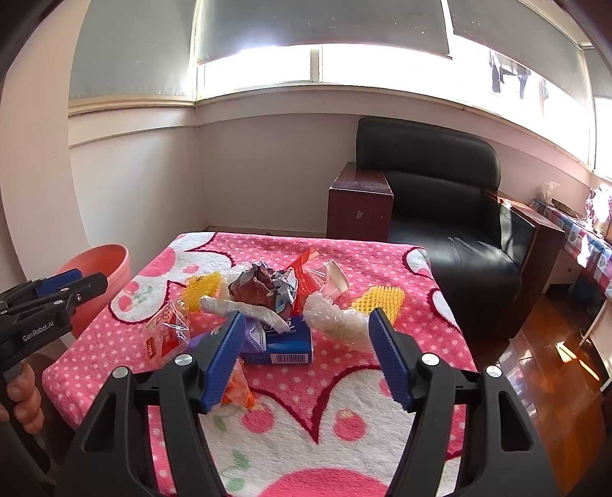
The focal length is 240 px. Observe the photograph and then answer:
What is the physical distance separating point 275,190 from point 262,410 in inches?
53.49

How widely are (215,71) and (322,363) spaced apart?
1.709 meters

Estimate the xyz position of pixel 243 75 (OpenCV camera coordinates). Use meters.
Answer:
(-0.399, -1.107, 1.134)

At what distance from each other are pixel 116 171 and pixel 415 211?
1.412 m

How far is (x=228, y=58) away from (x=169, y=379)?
5.522 feet

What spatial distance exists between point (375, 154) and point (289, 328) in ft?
3.374

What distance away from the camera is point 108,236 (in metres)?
0.791

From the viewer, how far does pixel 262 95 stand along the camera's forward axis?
1103 mm

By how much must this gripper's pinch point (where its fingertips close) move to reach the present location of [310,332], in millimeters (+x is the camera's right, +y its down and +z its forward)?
(3, 47, 108)

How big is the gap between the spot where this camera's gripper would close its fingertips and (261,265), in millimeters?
120

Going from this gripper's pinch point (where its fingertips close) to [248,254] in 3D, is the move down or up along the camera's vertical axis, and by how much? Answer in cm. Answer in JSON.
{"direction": "up", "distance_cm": 3.1}

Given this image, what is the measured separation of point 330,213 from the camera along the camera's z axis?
65.9 centimetres

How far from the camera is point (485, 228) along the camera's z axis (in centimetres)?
87.4

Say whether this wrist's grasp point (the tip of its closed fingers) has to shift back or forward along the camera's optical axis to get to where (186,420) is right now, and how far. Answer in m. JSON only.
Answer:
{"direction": "back", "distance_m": 0.083}

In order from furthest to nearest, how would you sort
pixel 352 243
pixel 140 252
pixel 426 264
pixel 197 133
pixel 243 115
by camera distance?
pixel 197 133 > pixel 243 115 > pixel 140 252 > pixel 352 243 > pixel 426 264

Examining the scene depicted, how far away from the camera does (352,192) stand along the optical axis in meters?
0.620

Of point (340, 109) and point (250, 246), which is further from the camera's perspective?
point (340, 109)

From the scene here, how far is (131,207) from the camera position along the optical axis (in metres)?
0.915

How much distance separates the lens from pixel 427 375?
2.63 inches

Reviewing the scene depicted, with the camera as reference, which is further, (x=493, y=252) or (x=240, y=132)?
(x=240, y=132)

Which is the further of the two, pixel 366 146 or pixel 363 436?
pixel 366 146

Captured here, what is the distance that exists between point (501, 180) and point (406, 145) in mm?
727

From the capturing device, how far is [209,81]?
1.167 metres

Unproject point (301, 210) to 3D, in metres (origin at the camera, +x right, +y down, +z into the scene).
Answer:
(-0.032, -0.262, 1.461)

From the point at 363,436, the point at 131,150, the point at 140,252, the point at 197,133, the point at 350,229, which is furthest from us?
the point at 197,133

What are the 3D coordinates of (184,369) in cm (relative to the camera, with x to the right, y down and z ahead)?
(-4.3, 4.1, 6.7)

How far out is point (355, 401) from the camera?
186 millimetres
